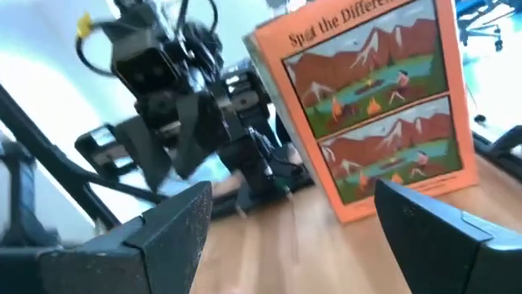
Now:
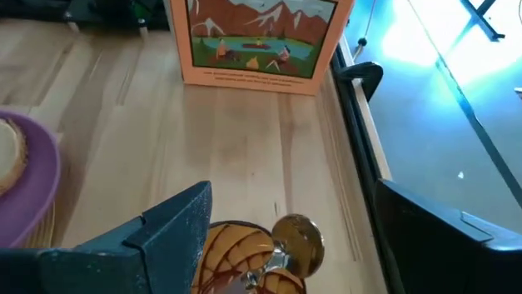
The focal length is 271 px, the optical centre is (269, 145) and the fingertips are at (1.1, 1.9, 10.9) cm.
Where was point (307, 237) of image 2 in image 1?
out of view
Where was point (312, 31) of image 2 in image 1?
[438, 127]
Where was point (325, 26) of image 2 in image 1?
[448, 117]
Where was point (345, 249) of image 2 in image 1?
out of view
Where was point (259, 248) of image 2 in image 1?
out of view
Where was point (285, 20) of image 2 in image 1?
[409, 130]
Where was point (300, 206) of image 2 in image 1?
out of view
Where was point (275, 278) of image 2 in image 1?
out of view
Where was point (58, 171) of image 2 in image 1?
out of view
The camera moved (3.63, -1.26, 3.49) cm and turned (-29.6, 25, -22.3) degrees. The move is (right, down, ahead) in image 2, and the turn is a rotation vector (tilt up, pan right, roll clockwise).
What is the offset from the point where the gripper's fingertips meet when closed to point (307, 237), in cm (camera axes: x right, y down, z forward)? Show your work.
Same point in image 1: out of view, so can't triangulate
Depth by eye ≈ 13.6 cm
Right of the camera = (x − centre x) × depth ÷ focal length = (307 − 269) × 13.6 ÷ 271 = 1.9 cm
Down from the camera = (y − centre y) × depth ÷ focal length = (237 − 145) × 13.6 ÷ 271 = 4.6 cm
Offset = (right, down, depth) − fingertips = (1.9, 4.6, 13.6) − (1.1, 1.9, 10.9) = (0.8, 2.7, 2.7) cm
Between the fingers? no
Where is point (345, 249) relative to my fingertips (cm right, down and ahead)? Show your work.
Same point in image 1: out of view, so can't triangulate
Depth by eye ≈ 28.6 cm
Right of the camera = (x − centre x) × depth ÷ focal length = (345 − 269) × 28.6 ÷ 271 = 8.0 cm
Down from the camera = (y − centre y) × depth ÷ focal length = (249 − 145) × 28.6 ÷ 271 = 11.0 cm
Offset = (right, down, depth) − fingertips = (8.0, 11.0, 28.6) − (1.1, 1.9, 10.9) = (6.9, 9.1, 17.7) cm
Between the fingers? no
